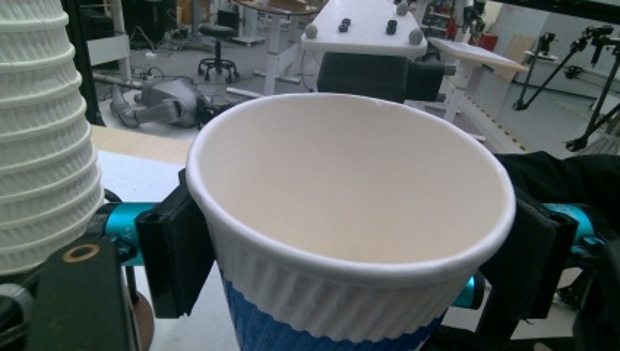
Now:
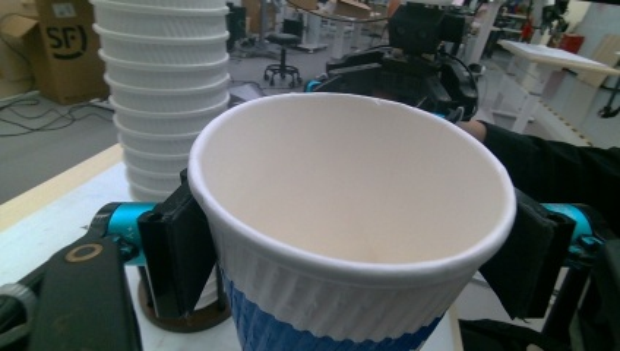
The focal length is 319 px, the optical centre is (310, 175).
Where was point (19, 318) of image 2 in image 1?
on the gripper
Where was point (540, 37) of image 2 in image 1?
[462, 35]
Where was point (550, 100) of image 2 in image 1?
[473, 93]
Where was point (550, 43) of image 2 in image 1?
[471, 41]
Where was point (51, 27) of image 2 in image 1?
out of view
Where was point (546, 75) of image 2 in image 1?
[469, 71]
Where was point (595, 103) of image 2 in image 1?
[509, 96]
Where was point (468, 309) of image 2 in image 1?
hidden
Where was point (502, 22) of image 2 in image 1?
[430, 20]
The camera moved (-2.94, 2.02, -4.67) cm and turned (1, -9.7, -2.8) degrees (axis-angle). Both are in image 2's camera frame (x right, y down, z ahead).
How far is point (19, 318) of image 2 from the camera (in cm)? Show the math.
Match in image 1: it moves with the camera, so can't triangulate
Depth by eye ~ 5.8 cm
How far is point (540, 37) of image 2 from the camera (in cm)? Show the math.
Match in image 1: (462, 35)
Lens distortion: small
Without the rotation = (462, 35) rotated by (-1, 9.7, 2.8) degrees = (541, 37)
Parallax in x = 541 - 540 = 1 px, too small to triangulate
Depth by eye ~ 281.4 cm
